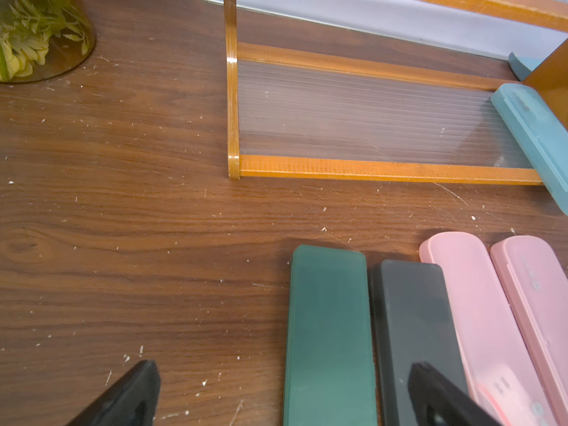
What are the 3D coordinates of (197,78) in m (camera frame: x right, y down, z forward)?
(-0.112, -0.162, 0.327)

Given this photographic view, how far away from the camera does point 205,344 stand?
19.5cm

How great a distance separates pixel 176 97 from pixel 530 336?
0.468 meters

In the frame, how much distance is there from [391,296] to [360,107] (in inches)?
9.66

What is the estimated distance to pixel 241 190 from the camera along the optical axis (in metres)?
0.264

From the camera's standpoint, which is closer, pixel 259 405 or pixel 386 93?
pixel 259 405

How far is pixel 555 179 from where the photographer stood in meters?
0.303

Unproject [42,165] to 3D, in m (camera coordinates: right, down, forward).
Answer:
(-0.234, -0.042, 0.242)

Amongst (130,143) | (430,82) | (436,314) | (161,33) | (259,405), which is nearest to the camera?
(259,405)

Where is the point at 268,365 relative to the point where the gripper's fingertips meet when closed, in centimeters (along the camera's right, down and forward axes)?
(-1.6, 6.5, 10.4)

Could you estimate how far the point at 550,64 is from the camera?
1.250ft

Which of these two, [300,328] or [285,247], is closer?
[300,328]

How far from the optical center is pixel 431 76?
0.387 m

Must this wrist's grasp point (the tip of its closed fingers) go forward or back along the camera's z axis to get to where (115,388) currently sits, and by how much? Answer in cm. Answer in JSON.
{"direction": "back", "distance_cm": 1.7}

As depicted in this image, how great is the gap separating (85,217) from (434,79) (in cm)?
49.5

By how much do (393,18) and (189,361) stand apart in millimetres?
583

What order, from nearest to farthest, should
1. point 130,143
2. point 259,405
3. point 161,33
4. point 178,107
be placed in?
point 259,405, point 130,143, point 178,107, point 161,33

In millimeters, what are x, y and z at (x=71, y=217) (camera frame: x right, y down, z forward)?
(-194, 5, 225)

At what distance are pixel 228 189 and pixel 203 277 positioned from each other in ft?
0.297

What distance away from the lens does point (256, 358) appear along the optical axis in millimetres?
197

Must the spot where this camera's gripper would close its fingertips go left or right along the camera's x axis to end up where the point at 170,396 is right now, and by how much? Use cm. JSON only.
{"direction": "left", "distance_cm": 9.0}

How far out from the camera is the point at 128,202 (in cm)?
23.9

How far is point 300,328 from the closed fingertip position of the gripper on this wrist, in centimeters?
10.2

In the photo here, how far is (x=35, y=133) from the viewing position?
0.256m

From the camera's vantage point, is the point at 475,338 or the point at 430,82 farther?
the point at 430,82

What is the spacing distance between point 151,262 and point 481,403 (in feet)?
1.023

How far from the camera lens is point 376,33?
46.0 centimetres
